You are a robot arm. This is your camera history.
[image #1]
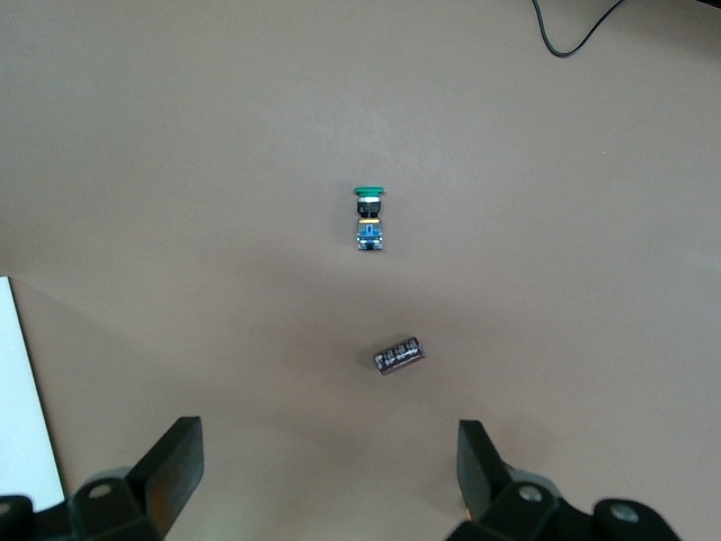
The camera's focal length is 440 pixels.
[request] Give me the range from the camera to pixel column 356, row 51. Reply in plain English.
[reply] It's 0.539 m away.
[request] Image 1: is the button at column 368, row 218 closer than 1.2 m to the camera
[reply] Yep.
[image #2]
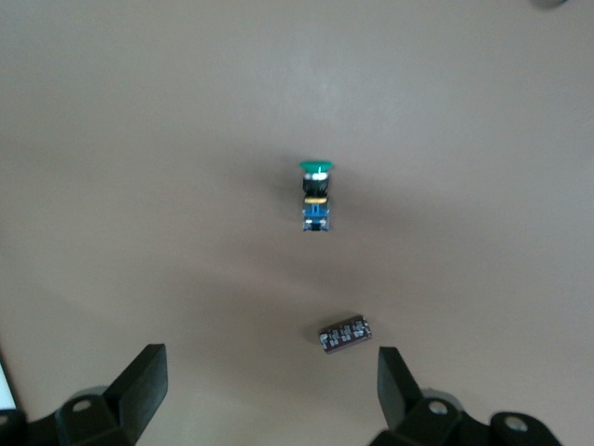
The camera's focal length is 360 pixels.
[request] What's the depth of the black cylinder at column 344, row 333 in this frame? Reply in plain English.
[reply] The depth is 0.456 m.
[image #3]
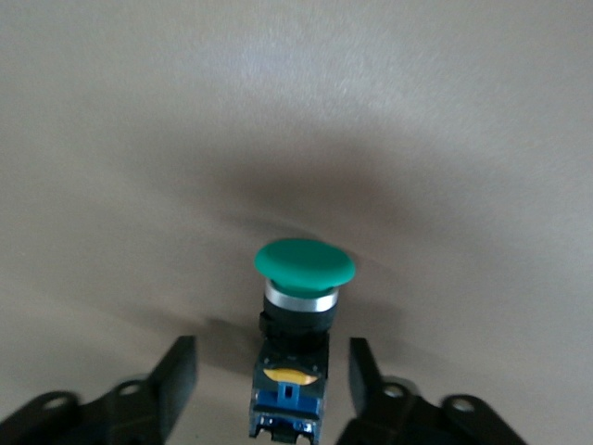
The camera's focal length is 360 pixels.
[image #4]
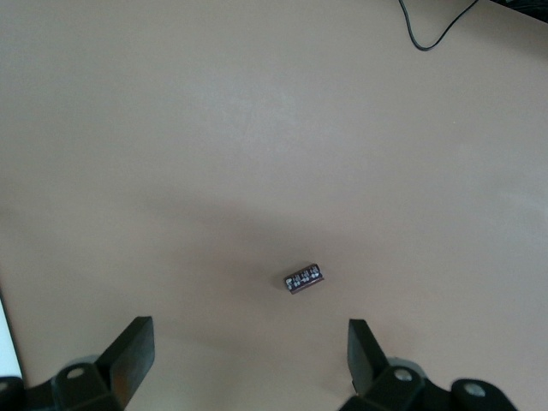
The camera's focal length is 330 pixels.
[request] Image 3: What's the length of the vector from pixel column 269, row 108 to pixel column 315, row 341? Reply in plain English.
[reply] Roughly 0.095 m in a straight line.
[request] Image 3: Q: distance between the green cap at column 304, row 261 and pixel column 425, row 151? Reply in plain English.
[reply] Around 0.065 m, point to point.
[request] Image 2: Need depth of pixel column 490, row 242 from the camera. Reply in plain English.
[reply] Its depth is about 0.434 m.
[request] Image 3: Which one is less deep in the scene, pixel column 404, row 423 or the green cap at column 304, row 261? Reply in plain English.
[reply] Going with pixel column 404, row 423.
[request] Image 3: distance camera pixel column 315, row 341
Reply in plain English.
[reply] Roughly 0.139 m.
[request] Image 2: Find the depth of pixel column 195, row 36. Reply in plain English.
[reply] 0.411 m, roughly.
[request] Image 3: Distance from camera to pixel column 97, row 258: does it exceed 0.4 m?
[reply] Nope.
